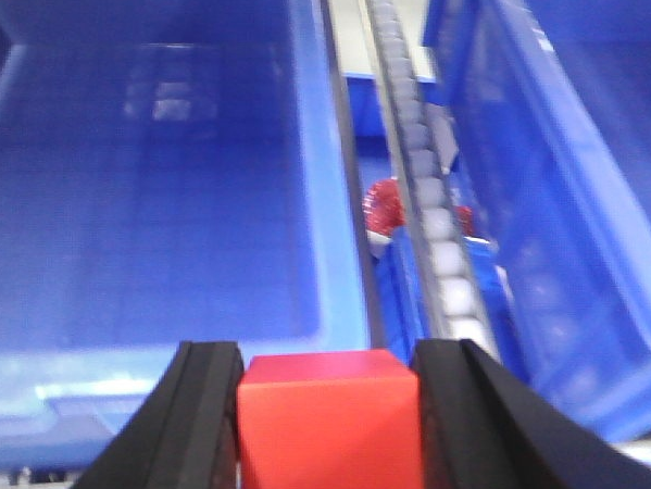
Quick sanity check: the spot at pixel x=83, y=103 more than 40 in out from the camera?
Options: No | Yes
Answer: No
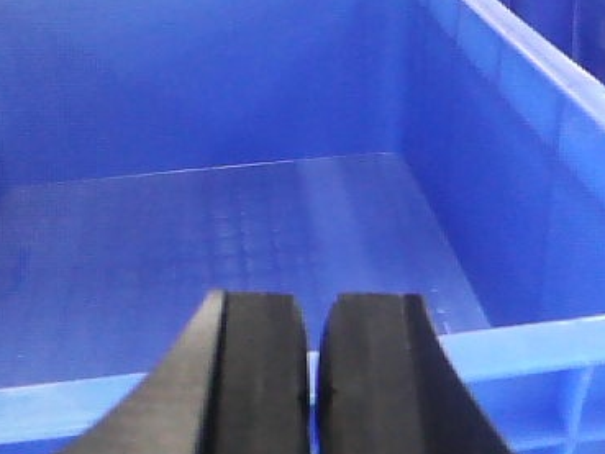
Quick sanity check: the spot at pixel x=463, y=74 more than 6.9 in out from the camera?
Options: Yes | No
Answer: Yes
